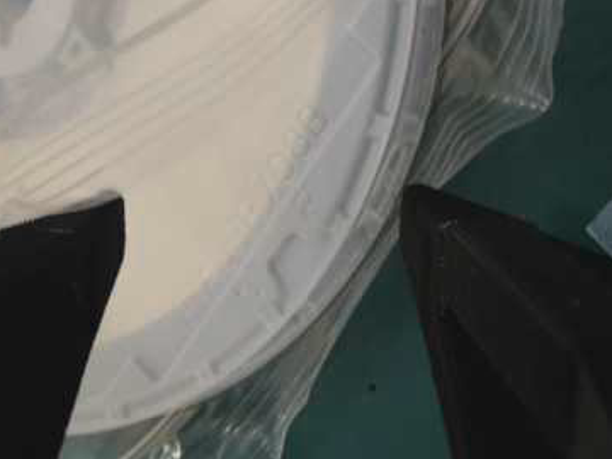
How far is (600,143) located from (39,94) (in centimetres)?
10.8

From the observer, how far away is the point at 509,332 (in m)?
0.095

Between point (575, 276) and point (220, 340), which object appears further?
point (220, 340)

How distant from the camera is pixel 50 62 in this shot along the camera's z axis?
0.701ft

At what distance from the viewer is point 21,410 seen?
0.418ft

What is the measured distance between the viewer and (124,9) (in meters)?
0.204

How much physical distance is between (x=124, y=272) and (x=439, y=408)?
2.56 inches

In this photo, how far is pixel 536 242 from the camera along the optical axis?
0.385ft

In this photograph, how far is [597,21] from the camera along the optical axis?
167mm

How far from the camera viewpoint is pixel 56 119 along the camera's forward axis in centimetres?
21.4

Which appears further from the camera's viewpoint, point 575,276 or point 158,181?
point 158,181

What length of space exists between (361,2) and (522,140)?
0.034 m

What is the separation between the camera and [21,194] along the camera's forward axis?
0.221 m

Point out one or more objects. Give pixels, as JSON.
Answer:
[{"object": "bag film", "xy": [509, 7]}]

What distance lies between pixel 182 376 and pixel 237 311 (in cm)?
1.7

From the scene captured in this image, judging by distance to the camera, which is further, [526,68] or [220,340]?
[220,340]

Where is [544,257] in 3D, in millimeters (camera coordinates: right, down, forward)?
(24, 3, 112)

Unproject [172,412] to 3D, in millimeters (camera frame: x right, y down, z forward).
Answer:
(-25, 35, 212)
